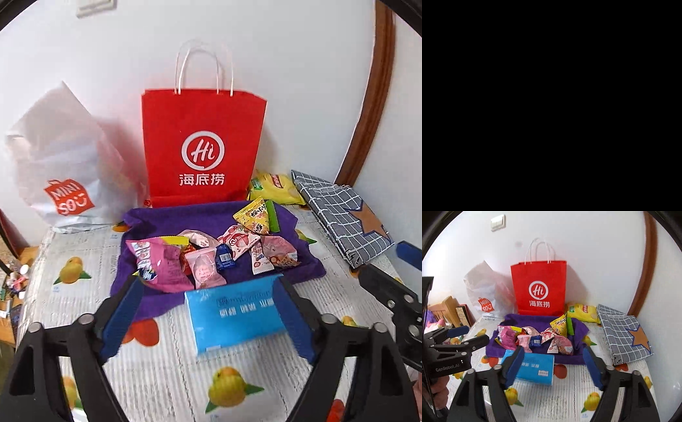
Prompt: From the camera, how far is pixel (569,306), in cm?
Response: 50.2

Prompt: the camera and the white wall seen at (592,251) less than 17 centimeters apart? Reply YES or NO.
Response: NO

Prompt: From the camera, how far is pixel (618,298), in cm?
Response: 49.7

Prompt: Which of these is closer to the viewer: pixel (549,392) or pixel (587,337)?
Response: pixel (549,392)

